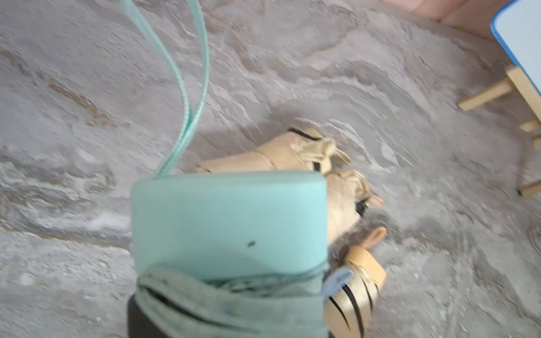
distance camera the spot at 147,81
309 mm.
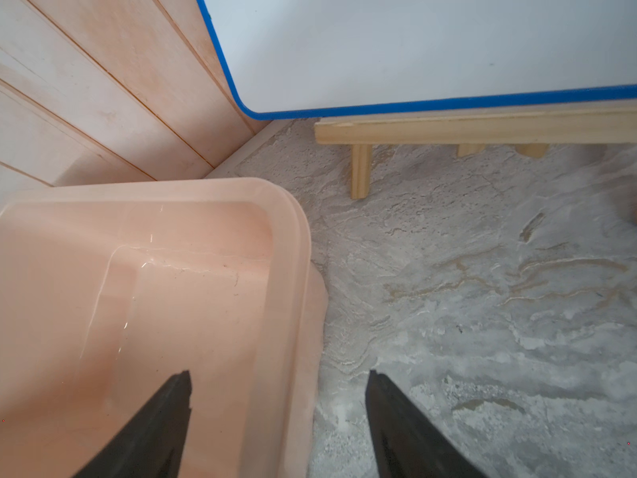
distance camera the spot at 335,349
232 mm.
